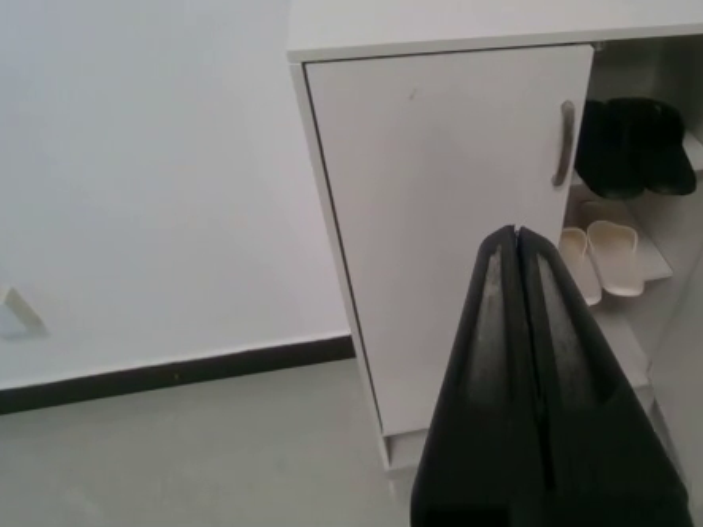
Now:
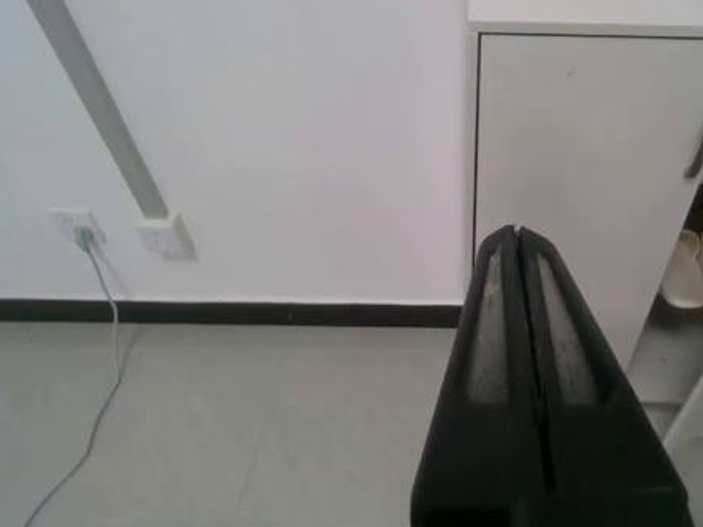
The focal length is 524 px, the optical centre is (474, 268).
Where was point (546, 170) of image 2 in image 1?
[408, 197]
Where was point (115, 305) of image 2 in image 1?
out of view
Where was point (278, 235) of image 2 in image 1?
[141, 293]
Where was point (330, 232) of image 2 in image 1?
[202, 281]
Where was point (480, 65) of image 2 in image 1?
[308, 97]
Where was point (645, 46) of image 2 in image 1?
[484, 59]
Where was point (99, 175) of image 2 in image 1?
out of view
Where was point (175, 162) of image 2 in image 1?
out of view
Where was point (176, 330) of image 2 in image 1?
[38, 416]
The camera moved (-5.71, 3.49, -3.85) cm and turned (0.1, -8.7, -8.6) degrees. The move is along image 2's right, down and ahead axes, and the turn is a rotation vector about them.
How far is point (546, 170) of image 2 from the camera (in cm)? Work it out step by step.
In image 1: (408, 197)
Lens distortion: small
Corrected for the turn = (408, 197) rotated by (-0.1, 8.7, 8.6) degrees = (499, 195)
Disparity in x = 499 − 546 = -47 px
Pixels from centre = 499 − 474 = 25 px
Depth = (focal length × move right − pixels from centre × move ahead) / disparity = (524 × (-5.71) − 25 × (-3.85)) / (-47) = (-2992.04 − (-96.25)) / (-47) = -2895.79 / (-47) = 61.6 cm
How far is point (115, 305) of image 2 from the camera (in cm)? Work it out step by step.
In image 1: out of view, so can't triangulate
Depth by eye ≈ 120.7 cm
